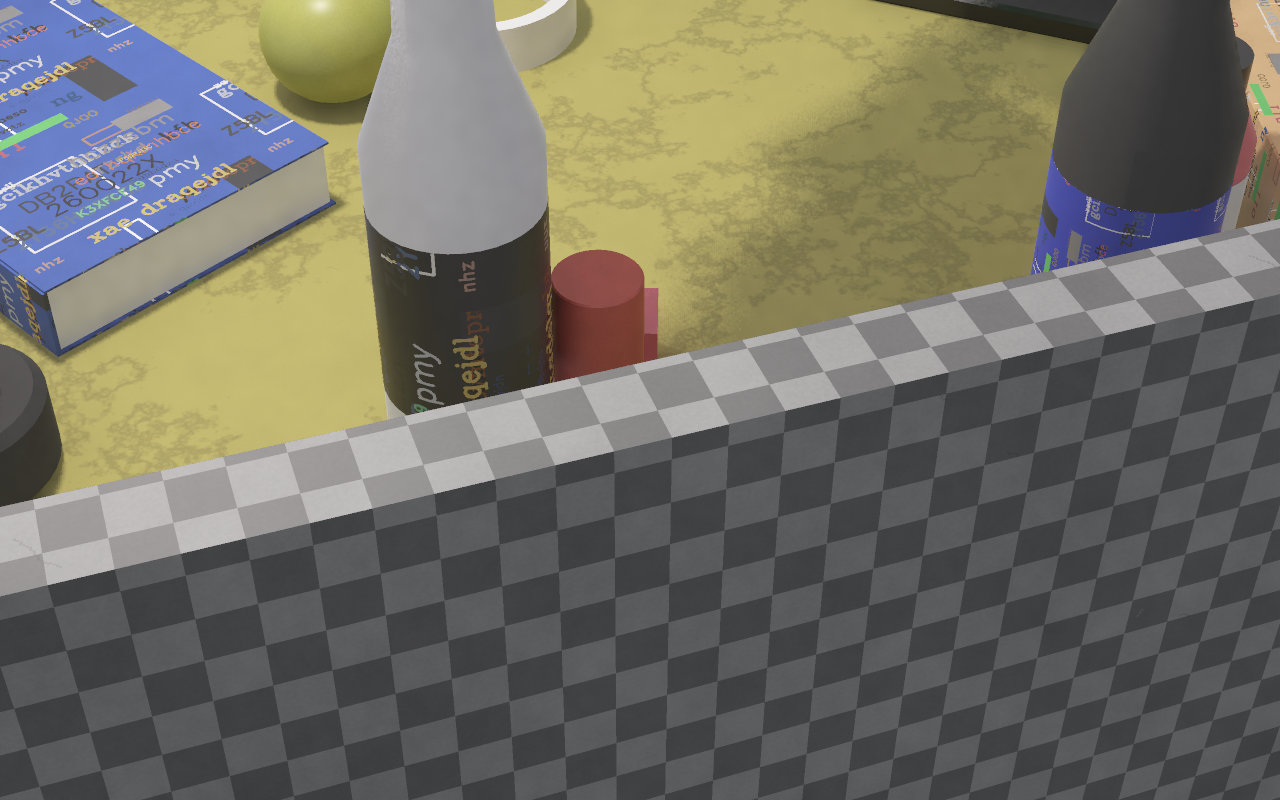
Prompt: Which one is closer up, the spot at (1248, 575) or the spot at (162, 293)?
Response: The spot at (1248, 575) sits closer.

Prompt: How far does the camera sit from the spot at (947, 199), in millimetres?
Response: It's about 831 mm away.

Prompt: Does the camera see the spot at (58, 0) from a shorter distance than the spot at (214, 530)? True or false?
Response: false

Prompt: The spot at (46, 625) or the spot at (383, 744): which one is nearer the camera?
Response: That's the spot at (46, 625).

Prompt: Compute the norm of the vector from the spot at (383, 744) to the spot at (58, 0). Measure in millimetres.
Response: About 632 mm.

Prompt: Estimate the real-world distance between the spot at (947, 199) and the spot at (46, 625). Measure in millimetres.
Response: Somewhere around 583 mm.

